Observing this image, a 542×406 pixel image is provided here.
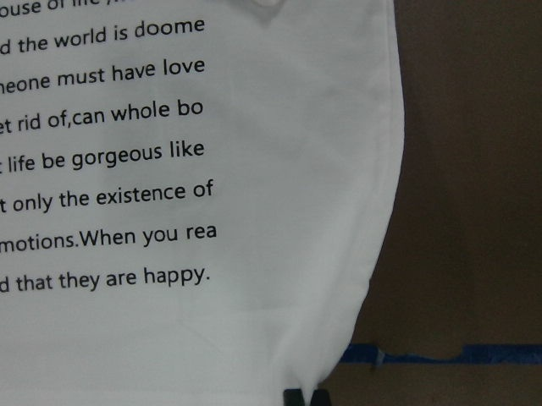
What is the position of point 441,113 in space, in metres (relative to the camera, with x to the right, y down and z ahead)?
(0.089, -0.046, 0.205)

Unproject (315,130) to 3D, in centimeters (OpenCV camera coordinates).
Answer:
(2.3, -3.8, 20.7)

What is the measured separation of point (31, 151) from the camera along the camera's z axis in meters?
0.220

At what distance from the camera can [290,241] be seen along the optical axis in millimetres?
207

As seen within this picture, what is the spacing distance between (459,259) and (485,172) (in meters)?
0.047

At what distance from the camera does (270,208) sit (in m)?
0.208

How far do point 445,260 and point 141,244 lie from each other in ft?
0.532

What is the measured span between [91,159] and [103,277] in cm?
6.6

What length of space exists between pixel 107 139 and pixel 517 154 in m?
0.219

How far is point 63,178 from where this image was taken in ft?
0.717

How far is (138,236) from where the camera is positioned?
21.5cm

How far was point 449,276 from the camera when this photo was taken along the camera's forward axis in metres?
0.203

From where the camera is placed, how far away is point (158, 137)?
21.4cm

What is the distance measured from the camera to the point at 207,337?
0.210 meters

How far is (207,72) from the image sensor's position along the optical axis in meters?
0.213

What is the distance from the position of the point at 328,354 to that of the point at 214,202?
0.313ft

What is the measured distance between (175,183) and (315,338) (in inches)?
4.26

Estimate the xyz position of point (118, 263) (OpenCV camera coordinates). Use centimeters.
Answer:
(-8.4, 3.4, 21.5)
